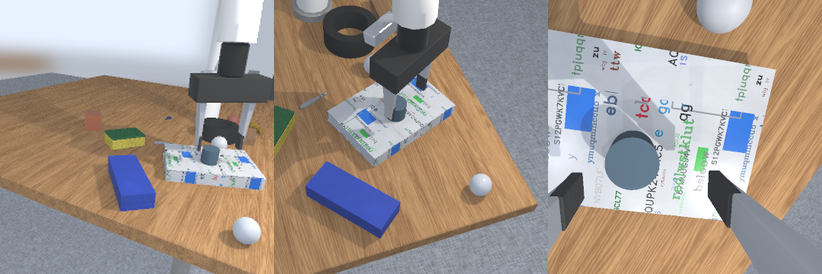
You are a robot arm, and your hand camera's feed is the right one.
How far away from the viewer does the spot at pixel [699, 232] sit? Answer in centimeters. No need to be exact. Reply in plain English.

About 23 centimeters.

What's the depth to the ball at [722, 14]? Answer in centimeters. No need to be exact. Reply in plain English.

I'd estimate 16 centimeters.

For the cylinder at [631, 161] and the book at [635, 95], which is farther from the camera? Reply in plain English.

The farther one is the book.

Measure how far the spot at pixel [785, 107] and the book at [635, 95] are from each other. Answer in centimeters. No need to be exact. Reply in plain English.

About 15 centimeters, straight-line.

